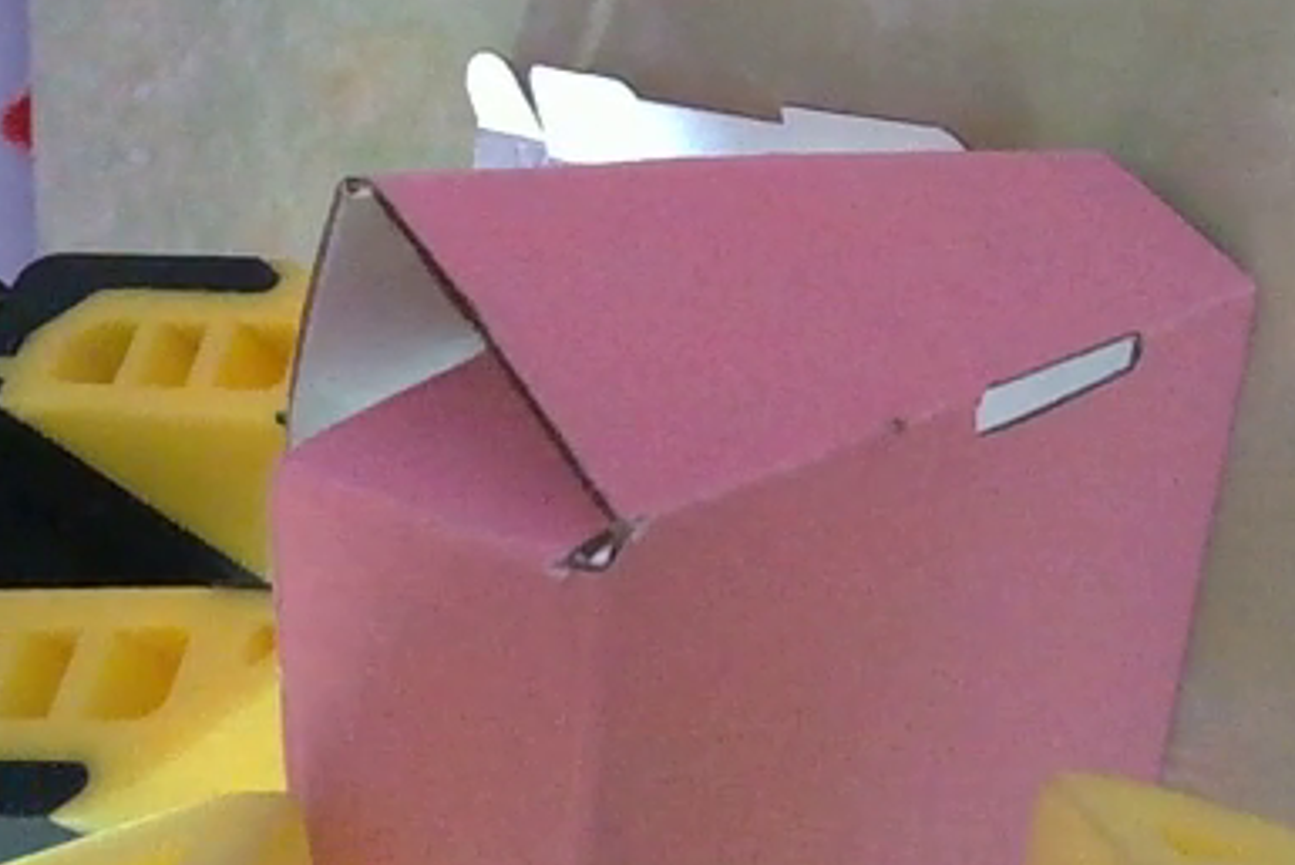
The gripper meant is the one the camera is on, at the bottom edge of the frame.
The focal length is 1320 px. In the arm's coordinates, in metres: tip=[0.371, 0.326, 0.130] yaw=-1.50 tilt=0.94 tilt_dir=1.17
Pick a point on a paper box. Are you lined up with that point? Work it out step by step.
Paper box: at (745, 513)
Going straight down, the gripper lands at: (669, 845)
Offset right in the image ≈ 0.010 m
Offset up in the image ≈ 0.025 m
Image right, in the arm's axes = (cos(yaw), sin(yaw)) = (cos(-1.50), sin(-1.50)) = (0.071, -0.997)
Image up, in the arm's axes = (-sin(yaw), cos(yaw)) = (0.997, 0.071)
Move = offset right × image right + offset up × image up = 0.010 × (0.071, -0.997) + 0.025 × (0.997, 0.071) = (0.026, -0.008) m
Target = tip + move = (0.371, 0.326) + (0.026, -0.008) = (0.397, 0.318) m
Distance to move = √(0.026² + (-0.008)²) = 0.027 m
Lined up (within 0.02 m)? 0.027 ≥ 0.02, so no
